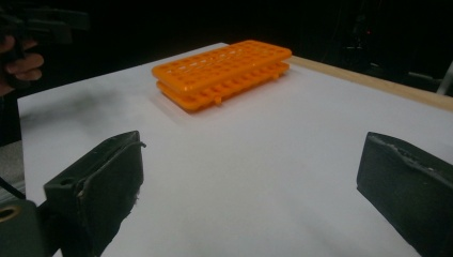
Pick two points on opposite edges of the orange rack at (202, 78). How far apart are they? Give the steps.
Real span: about 24.7 cm
Edge pixels: (163, 92), (291, 55)
Span in pixels = sqrt((291 - 163)^2 + (92 - 55)^2) = 133 px
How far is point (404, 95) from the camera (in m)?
0.412
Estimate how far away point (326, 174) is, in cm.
25.0
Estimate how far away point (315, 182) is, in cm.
24.0
